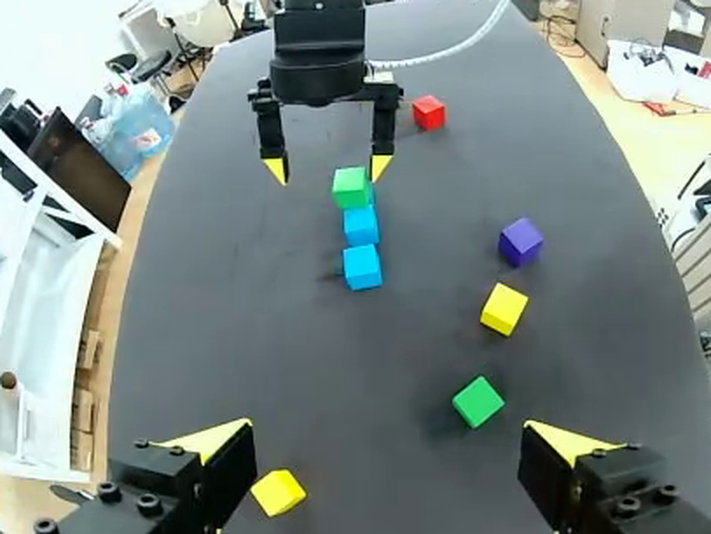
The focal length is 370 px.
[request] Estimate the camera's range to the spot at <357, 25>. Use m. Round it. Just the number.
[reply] 0.23
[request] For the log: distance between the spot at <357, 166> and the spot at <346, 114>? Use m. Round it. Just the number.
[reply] 0.11
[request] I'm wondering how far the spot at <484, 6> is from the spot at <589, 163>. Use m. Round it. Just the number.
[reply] 0.49
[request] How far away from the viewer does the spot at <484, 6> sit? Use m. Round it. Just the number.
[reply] 0.61
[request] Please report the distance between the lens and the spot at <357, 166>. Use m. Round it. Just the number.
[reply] 0.44
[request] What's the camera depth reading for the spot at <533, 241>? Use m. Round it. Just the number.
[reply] 0.31
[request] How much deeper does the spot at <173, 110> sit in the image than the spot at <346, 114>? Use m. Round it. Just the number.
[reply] 1.66
